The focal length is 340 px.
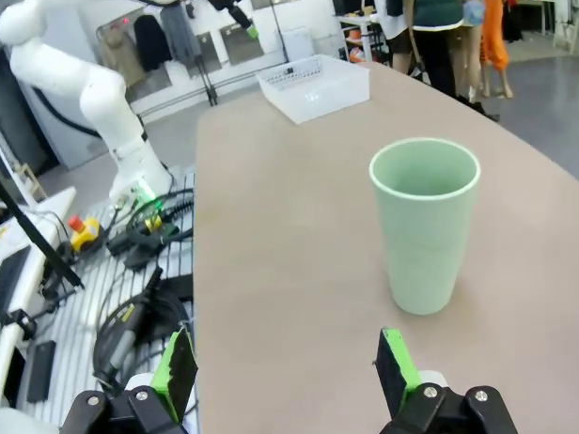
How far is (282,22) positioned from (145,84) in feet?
5.818

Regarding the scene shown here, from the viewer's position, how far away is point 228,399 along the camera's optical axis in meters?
0.301

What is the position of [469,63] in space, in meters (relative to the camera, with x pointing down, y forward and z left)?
(-1.061, 1.948, -1.221)

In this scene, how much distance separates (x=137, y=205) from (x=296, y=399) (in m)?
0.735

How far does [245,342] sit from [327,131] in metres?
0.473

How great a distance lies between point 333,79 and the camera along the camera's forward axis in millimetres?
926

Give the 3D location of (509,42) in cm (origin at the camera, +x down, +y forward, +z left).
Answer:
(-245.7, 360.2, -303.7)

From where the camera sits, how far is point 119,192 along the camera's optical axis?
0.865 metres

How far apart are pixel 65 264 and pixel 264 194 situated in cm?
41.9

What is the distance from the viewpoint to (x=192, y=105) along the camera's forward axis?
391.5cm

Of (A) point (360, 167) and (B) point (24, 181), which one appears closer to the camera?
(A) point (360, 167)

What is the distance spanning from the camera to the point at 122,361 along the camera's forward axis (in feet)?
1.607

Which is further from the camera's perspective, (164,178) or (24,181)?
(24,181)

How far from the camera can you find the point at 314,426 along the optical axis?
0.262 metres

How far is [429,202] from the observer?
0.219 m

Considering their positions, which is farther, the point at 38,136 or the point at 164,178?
the point at 38,136

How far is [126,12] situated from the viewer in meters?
3.072
